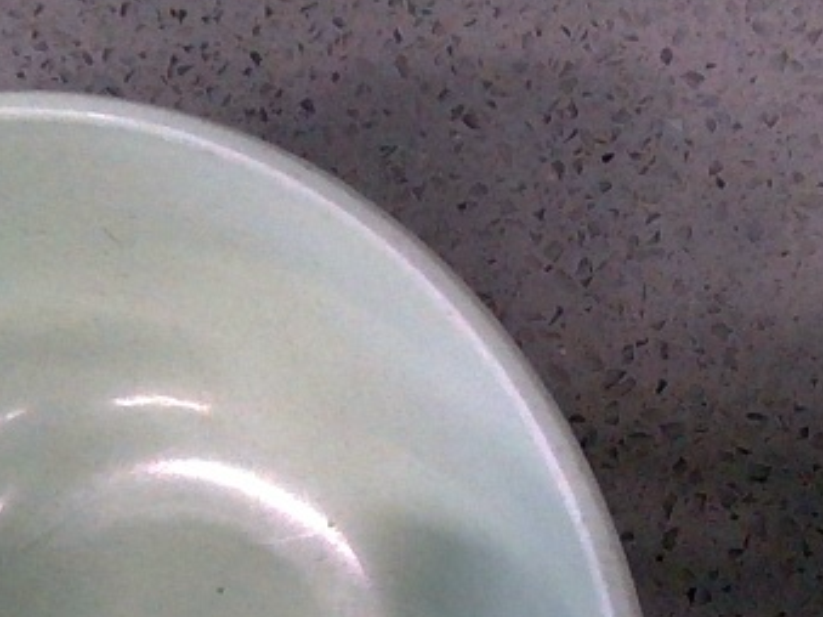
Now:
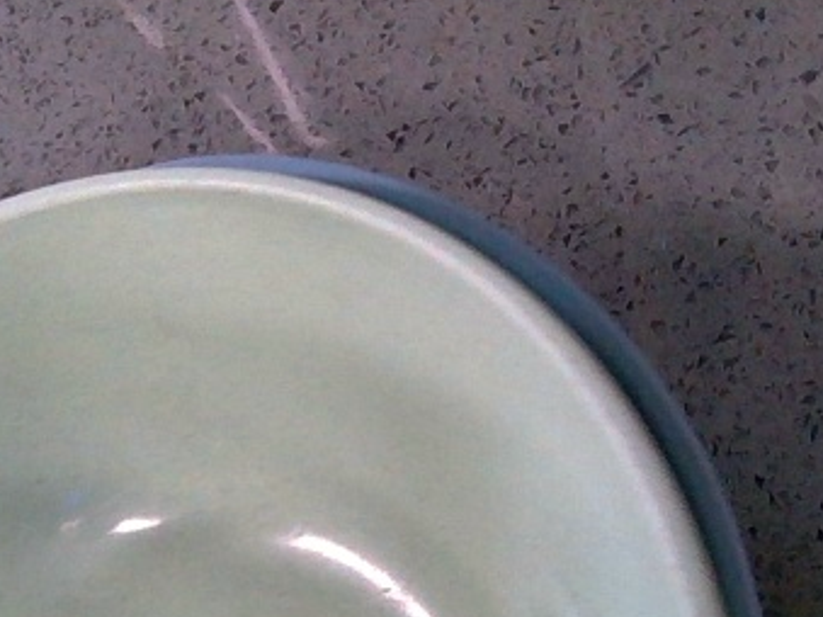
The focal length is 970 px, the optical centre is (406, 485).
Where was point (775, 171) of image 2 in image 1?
out of view
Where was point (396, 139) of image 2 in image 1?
out of view
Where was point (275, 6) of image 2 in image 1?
out of view
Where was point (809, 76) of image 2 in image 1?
out of view
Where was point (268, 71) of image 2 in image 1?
out of view
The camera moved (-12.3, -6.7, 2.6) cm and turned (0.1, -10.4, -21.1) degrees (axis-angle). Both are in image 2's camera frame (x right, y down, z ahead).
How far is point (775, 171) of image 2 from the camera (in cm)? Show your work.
Match in image 1: out of view, so can't triangulate
Estimated depth ≈ 17.0 cm
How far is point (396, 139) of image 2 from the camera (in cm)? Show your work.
Match in image 1: out of view, so can't triangulate
Estimated depth ≈ 19.4 cm
